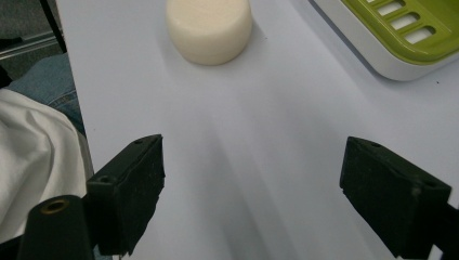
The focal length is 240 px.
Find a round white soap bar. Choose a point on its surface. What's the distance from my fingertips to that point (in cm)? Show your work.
Where the fingertips would meet: pixel (247, 143), depth: about 11.2 cm
Round white soap bar: pixel (209, 24), depth: about 15.9 cm
Forward = object depth - fingertip depth = 15.9 - 11.2 = 4.7 cm
Right of the fingertips: about -2.2 cm
Down from the fingertips: about -7.8 cm
Distance = sqrt(forward^2 + right^2 + down^2) = sqrt(4.7^2 + (-2.2)^2 + (-7.8)^2) = 9.4 cm
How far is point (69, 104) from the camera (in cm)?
30.5
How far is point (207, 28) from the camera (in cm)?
15.9
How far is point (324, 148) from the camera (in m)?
0.162
